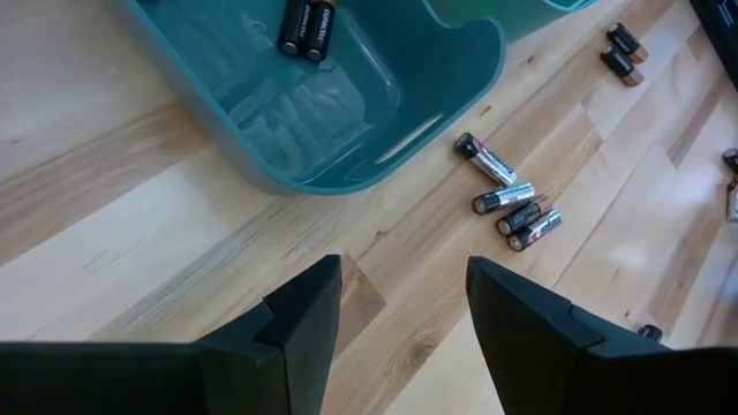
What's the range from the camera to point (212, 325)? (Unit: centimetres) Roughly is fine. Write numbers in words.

Eighteen centimetres.

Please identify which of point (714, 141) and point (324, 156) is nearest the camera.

Point (324, 156).

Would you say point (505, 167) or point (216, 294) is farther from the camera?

Point (505, 167).

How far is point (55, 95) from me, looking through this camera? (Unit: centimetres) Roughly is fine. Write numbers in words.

Sixteen centimetres.

